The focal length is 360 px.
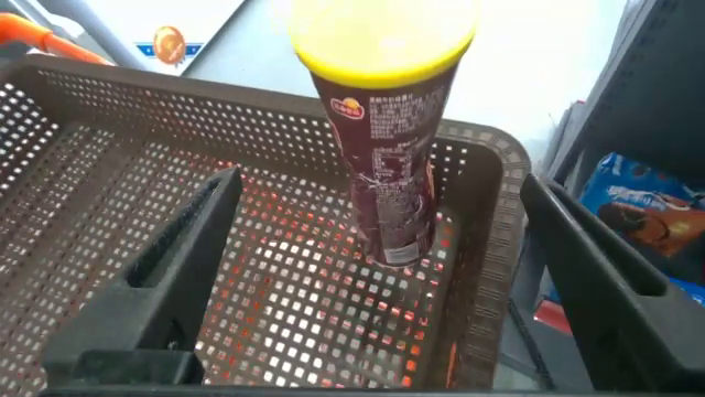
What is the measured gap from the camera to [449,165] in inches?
11.14

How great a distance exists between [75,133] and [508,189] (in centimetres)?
47.0

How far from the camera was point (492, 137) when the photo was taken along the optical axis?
0.258 meters

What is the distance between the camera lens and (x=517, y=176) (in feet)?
0.791

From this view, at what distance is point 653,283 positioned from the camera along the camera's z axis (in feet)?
0.263

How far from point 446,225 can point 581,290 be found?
22.6 cm

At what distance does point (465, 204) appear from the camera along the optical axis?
304mm

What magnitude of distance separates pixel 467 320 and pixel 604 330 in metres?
0.134

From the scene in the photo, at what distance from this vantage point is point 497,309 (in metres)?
0.208

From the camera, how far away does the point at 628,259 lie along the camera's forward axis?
0.280 feet

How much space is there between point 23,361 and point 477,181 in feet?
1.301

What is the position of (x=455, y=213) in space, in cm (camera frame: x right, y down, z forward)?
(8.7, 1.0, 31.7)

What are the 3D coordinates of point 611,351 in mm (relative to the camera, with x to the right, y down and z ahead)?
(57, 33, 81)

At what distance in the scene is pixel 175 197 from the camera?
362mm

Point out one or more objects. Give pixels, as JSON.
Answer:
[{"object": "can", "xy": [383, 165]}]
